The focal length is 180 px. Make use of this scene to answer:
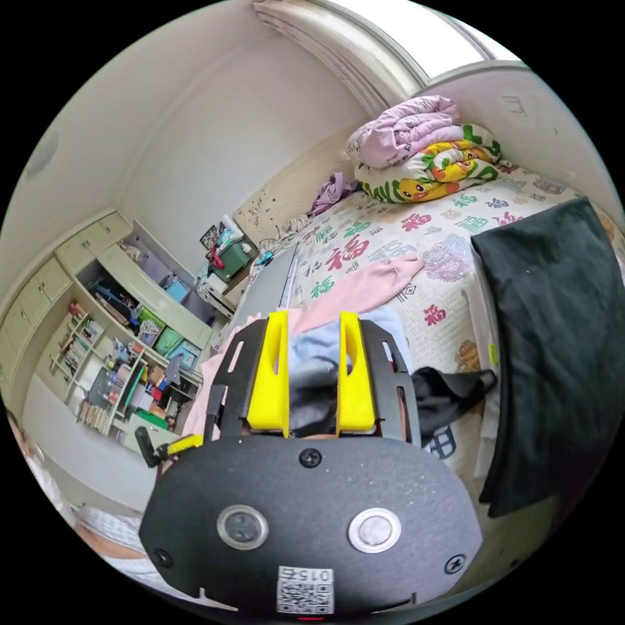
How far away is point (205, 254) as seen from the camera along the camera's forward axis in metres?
3.47

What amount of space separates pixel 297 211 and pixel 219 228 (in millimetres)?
1632

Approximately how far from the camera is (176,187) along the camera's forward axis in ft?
8.07

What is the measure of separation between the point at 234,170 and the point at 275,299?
2.84 meters

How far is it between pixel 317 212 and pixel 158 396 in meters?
4.60

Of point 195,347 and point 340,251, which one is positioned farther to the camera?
point 195,347

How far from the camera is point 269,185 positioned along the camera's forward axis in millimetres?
2633

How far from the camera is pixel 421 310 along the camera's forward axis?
58.9cm

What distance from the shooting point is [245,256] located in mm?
3176

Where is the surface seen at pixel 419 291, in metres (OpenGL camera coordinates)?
(0.429, 0.102, -0.640)

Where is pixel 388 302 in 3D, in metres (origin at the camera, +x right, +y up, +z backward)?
(0.324, 0.064, -0.712)

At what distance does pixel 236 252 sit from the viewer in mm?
3030

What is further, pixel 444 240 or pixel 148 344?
pixel 148 344

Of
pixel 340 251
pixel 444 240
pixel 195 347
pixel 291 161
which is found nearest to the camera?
pixel 444 240

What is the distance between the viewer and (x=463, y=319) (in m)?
0.47

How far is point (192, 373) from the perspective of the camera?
3.21 meters

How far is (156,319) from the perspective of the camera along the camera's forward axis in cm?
304.7

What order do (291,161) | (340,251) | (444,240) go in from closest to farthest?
(444,240)
(340,251)
(291,161)

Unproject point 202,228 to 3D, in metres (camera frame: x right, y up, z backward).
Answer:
(-2.236, 1.842, -3.107)

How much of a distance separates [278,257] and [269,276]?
1.401 ft

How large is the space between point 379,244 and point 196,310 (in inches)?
181.89

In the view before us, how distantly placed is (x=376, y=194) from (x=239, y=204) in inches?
101.20

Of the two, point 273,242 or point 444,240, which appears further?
point 273,242
